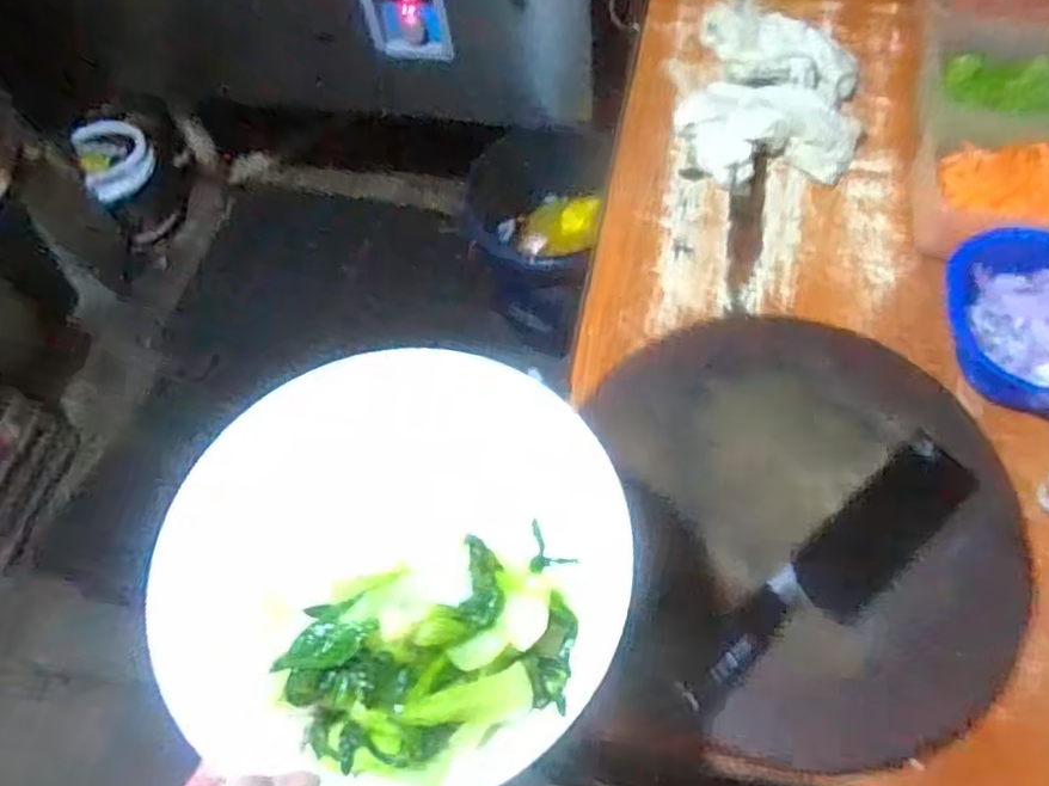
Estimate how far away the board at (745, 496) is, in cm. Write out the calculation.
Endpoints: (799, 318), (799, 771)
Actual size ~ 36.7 cm
Size in the image = 771 - 318 = 453 px
Focal length ~ 770 px
Depth = focal length * actual size / size in the image = 770 * 36.7 / 453 = 62.4 cm
